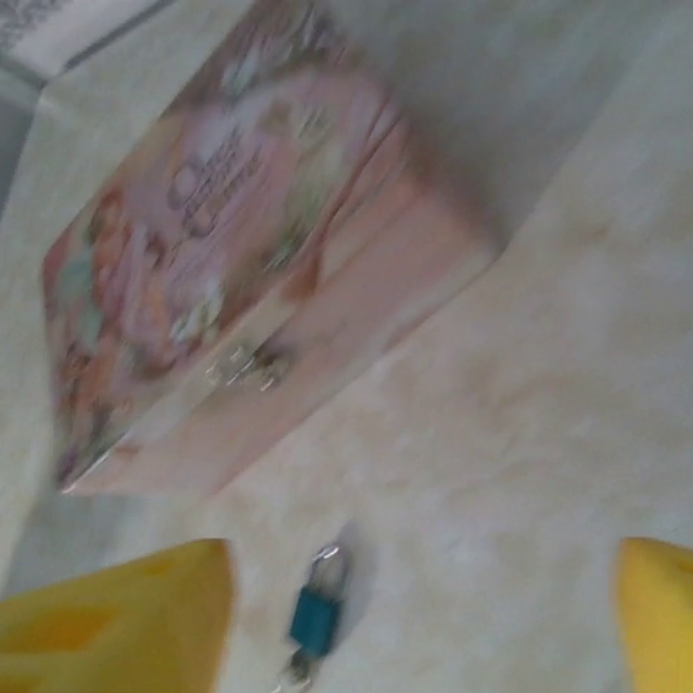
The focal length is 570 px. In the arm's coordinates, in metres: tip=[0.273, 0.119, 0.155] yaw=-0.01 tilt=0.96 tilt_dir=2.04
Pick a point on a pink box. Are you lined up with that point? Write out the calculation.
Pink box: pixel (280, 230)
Spot straight below the gripper: (638, 564)
Error right in the picture ≈ -0.107 m
Error up in the picture ≈ 0.132 m
Picture right, in the arm's axes = (cos(yaw), sin(yaw)) = (cos(-0.01), sin(-0.01)) = (1.000, -0.010)
Picture up, in the arm's axes = (-sin(yaw), cos(yaw)) = (0.010, 1.000)
Move = error right × picture right + error up × picture up = -0.107 × (1.000, -0.010) + 0.132 × (0.010, 1.000) = (-0.106, 0.133) m
Target = tip + move = (0.273, 0.119) + (-0.106, 0.133) = (0.167, 0.252) m
Distance to move = √((-0.106)² + 0.133²) = 0.170 m
Lined up (within 0.02 m)? 0.170 ≥ 0.02, so no
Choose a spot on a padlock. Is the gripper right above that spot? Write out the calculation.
Padlock: pixel (315, 621)
Spot straight below the gripper: (638, 564)
Error right in the picture ≈ -0.150 m
Error up in the picture ≈ -0.025 m
Picture right, in the arm's axes = (cos(yaw), sin(yaw)) = (cos(-0.01), sin(-0.01)) = (1.000, -0.010)
Picture up, in the arm's axes = (-sin(yaw), cos(yaw)) = (0.010, 1.000)
Move = error right × picture right + error up × picture up = -0.150 × (1.000, -0.010) + (-0.025) × (0.010, 1.000) = (-0.150, -0.024) m
Target = tip + move = (0.273, 0.119) + (-0.150, -0.024) = (0.123, 0.095) m
Distance to move = √((-0.150)² + (-0.024)²) = 0.152 m
Lined up (within 0.02 m)? 0.152 ≥ 0.02, so no
